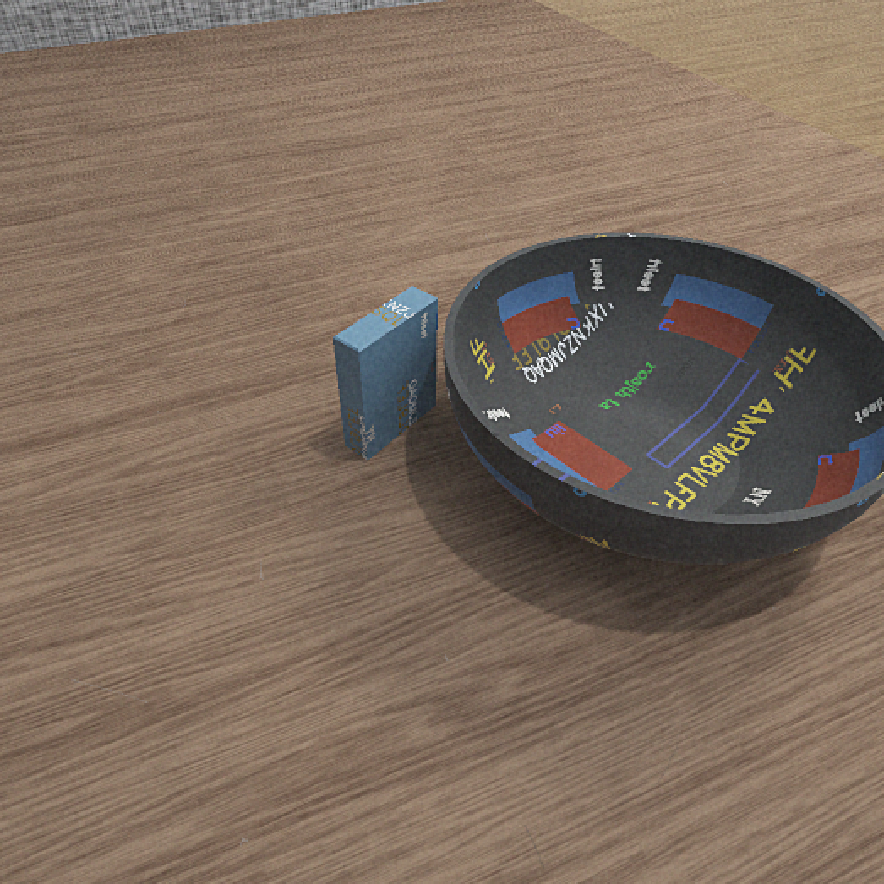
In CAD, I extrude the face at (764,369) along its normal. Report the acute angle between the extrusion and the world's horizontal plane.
44 degrees.
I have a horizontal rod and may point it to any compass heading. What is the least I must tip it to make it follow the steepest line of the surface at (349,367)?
90 degrees.
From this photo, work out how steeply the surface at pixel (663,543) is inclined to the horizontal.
80 degrees.
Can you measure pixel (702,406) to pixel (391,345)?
6.3 inches.
